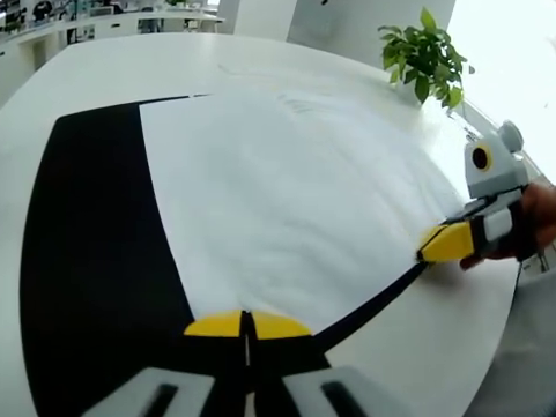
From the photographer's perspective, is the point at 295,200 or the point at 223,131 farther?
the point at 223,131

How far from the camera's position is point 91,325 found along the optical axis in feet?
0.294

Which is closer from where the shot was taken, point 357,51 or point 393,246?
point 393,246

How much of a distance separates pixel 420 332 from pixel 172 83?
423 millimetres

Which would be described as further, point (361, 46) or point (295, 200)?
point (361, 46)

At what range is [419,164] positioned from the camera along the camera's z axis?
309mm

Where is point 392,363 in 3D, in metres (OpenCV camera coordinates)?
(0.078, 0.100, 0.122)

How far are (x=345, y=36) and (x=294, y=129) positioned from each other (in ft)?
9.914

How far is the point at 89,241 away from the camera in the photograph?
0.120 metres

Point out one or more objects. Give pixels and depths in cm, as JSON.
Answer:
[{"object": "black cover", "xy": [94, 267], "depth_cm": 11.1}]

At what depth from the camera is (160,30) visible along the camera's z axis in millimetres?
3199

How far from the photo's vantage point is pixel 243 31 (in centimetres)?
219.9

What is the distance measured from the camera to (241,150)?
0.221 metres

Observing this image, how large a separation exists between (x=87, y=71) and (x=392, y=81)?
3.779 feet

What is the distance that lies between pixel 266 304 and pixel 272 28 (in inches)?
121.94

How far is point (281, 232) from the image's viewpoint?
167 millimetres

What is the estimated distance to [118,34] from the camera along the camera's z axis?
131.4 centimetres

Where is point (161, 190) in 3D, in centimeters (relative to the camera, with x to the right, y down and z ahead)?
(-8.6, -1.3, 16.5)
